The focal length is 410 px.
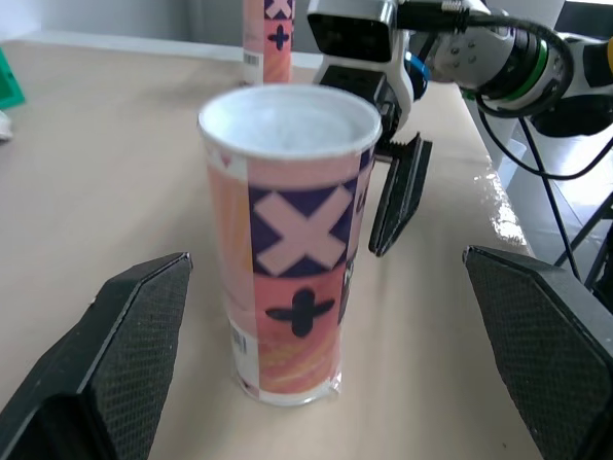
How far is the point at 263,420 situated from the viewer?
20.2cm

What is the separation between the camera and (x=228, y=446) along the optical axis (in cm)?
19.1

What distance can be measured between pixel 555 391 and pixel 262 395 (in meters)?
0.163

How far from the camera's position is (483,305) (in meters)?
0.097

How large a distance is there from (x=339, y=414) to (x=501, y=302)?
0.469ft

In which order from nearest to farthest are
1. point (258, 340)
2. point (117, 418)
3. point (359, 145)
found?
1. point (117, 418)
2. point (359, 145)
3. point (258, 340)

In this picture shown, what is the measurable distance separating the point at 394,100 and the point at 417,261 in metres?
0.120

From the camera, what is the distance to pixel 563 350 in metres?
0.065

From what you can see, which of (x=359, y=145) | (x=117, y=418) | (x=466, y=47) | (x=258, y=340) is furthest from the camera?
(x=466, y=47)

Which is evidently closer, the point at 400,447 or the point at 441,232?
the point at 400,447

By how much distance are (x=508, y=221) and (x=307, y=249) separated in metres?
0.264

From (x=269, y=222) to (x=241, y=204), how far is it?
1.2 centimetres

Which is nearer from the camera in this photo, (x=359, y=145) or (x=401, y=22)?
(x=359, y=145)

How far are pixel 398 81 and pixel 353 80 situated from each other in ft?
0.088

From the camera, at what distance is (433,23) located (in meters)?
0.201

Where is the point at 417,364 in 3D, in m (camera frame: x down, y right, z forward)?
(0.076, 0.063, 0.228)

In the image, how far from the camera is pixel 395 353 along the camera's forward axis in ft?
0.767

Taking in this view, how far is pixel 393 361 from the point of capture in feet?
0.753

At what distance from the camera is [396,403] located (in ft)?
0.686

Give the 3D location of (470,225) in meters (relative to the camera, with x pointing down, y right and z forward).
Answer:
(-0.003, 0.138, 0.338)

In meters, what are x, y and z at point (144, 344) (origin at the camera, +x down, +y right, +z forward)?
(0.021, -0.029, 0.074)

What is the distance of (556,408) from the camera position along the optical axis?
6.7cm
